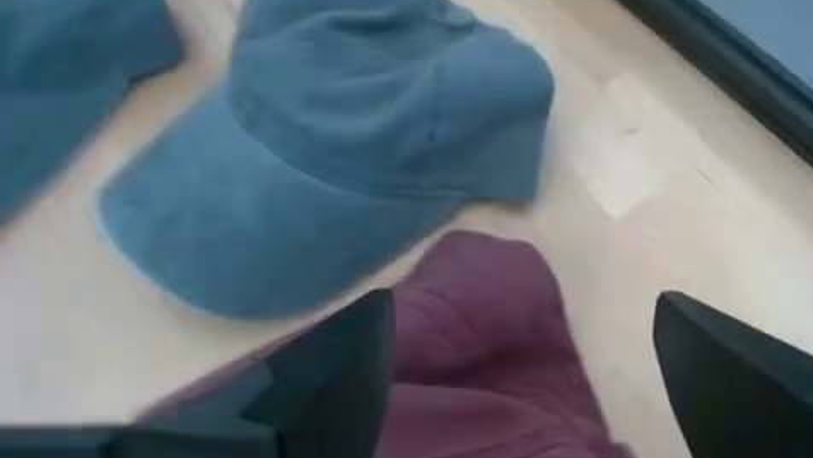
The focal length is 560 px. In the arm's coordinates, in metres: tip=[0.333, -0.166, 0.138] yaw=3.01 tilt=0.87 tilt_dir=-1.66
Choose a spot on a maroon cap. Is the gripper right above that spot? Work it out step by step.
Maroon cap: at (479, 402)
Spot straight below the gripper: (519, 421)
Offset right in the picture ≈ -0.014 m
Offset up in the picture ≈ 0.005 m
Picture right, in the arm's axes = (cos(yaw), sin(yaw)) = (cos(3.01), sin(3.01)) = (-0.991, 0.131)
Picture up, in the arm's axes = (-sin(yaw), cos(yaw)) = (-0.131, -0.991)
Move = offset right × picture right + offset up × picture up = -0.014 × (-0.991, 0.131) + 0.005 × (-0.131, -0.991) = (0.013, -0.007) m
Target = tip + move = (0.333, -0.166) + (0.013, -0.007) = (0.346, -0.173) m
Length of the move = √(0.013² + (-0.007)²) = 0.015 m
Lined up (within 0.02 m)? 0.015 < 0.02, so yes
